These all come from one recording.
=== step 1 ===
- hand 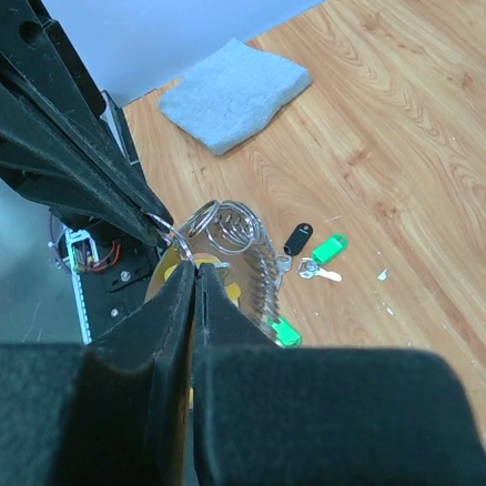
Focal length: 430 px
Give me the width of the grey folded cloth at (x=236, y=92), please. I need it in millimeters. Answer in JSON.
{"answer_mm": 191}
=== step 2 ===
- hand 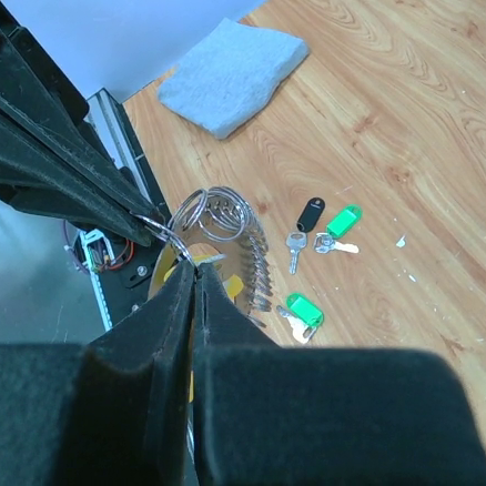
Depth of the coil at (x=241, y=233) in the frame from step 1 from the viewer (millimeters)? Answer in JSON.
{"answer_mm": 190}
